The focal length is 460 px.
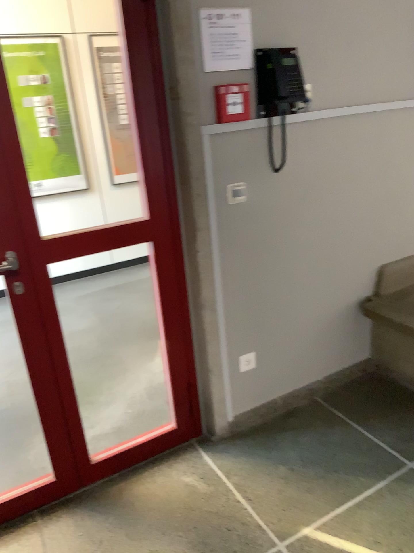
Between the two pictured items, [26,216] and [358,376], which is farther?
[358,376]

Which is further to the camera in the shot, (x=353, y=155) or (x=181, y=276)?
(x=353, y=155)

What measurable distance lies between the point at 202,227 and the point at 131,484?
3.75ft

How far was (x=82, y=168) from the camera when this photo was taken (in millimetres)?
4254

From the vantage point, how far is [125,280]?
14.4 ft

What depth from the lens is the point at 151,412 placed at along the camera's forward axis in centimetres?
247

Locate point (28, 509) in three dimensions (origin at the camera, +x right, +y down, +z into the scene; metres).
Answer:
(-0.74, 0.97, 1.90)

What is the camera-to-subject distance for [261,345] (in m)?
2.24

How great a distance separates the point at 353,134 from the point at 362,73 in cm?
26

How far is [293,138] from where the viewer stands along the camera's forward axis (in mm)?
2012

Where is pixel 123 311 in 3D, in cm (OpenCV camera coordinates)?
(-69, 29, 374)

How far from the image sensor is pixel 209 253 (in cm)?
191

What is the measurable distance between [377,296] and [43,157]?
10.1 ft

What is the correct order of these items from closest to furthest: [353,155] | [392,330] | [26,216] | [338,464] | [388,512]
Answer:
1. [26,216]
2. [388,512]
3. [338,464]
4. [353,155]
5. [392,330]

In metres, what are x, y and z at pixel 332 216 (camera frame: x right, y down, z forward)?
(0.60, -0.29, 2.25)

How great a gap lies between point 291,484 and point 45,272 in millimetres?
1304

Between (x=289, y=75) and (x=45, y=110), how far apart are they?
285 centimetres

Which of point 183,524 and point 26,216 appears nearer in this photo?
point 26,216

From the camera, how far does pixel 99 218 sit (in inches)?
173

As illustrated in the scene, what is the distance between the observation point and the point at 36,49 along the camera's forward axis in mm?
3832

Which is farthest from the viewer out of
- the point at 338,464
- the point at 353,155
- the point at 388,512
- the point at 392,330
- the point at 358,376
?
the point at 358,376

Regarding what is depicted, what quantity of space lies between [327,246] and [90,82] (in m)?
2.91

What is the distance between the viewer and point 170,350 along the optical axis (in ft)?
6.63
